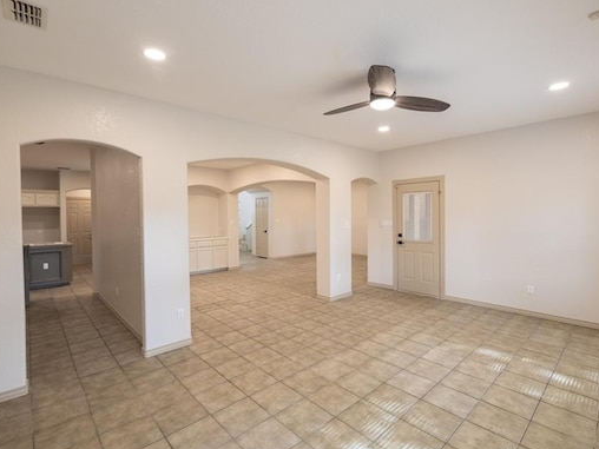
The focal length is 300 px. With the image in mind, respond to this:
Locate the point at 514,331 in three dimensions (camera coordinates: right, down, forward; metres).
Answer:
(2.88, 1.44, 4.06)

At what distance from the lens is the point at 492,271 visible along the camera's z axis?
5033mm

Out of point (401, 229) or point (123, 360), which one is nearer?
point (123, 360)

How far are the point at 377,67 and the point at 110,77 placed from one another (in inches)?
97.7

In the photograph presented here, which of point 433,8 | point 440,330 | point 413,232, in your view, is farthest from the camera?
point 413,232

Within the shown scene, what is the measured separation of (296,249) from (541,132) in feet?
27.7

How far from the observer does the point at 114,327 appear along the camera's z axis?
4.39 meters

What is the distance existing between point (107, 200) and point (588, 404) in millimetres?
6359

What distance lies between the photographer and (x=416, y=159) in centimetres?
588

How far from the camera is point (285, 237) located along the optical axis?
1137cm

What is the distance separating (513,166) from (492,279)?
6.09 feet

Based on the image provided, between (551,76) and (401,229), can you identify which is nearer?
(551,76)

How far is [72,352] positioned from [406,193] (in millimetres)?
5811

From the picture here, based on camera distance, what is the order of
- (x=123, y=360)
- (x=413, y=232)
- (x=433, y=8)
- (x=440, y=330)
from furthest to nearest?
(x=413, y=232), (x=440, y=330), (x=123, y=360), (x=433, y=8)

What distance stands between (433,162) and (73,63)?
5.37m

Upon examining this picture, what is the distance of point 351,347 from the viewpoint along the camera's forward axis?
3631 mm

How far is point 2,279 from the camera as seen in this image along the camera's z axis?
2662 millimetres

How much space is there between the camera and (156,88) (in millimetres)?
3174

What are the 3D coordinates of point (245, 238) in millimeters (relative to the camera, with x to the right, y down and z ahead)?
(-2564, 670, 14617)

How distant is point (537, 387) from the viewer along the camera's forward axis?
2763 mm

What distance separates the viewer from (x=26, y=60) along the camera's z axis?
258cm

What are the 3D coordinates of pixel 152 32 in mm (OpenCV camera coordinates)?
(-1054, -1381, 2188)

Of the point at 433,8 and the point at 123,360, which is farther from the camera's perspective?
the point at 123,360
